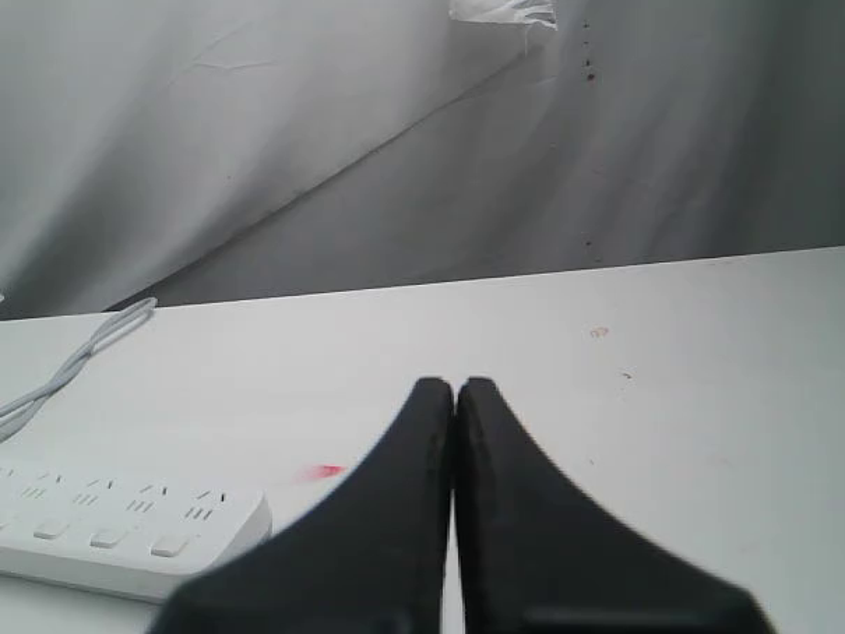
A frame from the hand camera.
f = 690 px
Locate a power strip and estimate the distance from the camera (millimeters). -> <119, 527>, 394 millimeters
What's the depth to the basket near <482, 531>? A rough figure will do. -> No basket in view, so I can't say.
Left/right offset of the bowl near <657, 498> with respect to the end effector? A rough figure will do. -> I don't see the bowl anywhere in the frame.
